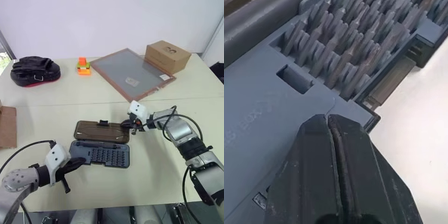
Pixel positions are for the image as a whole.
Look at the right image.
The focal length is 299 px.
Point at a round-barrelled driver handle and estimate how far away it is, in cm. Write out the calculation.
Pixel: (250, 25)
Endpoints: (244, 6), (266, 35)
Size in the image = sqrt((266 - 244)^2 + (35 - 6)^2) = 36 px
Real size ≈ 1.6 cm
Depth = focal length * real size / size in the image = 299 * 1.6 / 36 = 13.3 cm
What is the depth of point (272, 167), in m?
0.097
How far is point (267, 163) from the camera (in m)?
0.098
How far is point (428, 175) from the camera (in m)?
0.120
